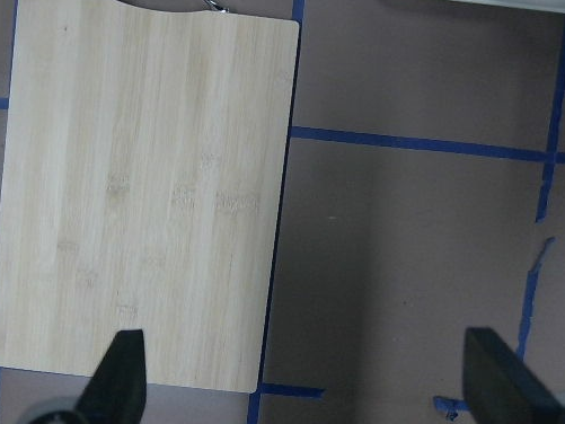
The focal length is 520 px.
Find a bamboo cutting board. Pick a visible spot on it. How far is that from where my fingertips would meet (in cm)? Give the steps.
Where the fingertips would meet: pixel (299, 343), depth ~ 16.0 cm
Bamboo cutting board: pixel (149, 114), depth ~ 45.3 cm
Forward = object depth - fingertip depth = 45.3 - 16.0 = 29.3 cm
Right of the fingertips ~ -10.7 cm
Down from the fingertips ~ -9.3 cm
Total distance = sqrt(forward**2 + right**2 + down**2) = sqrt(29.3**2 + (-10.7)**2 + (-9.3)**2) = 32.5 cm
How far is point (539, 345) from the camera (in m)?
0.481
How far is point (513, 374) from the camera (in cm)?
11.8
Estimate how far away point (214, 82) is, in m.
0.452
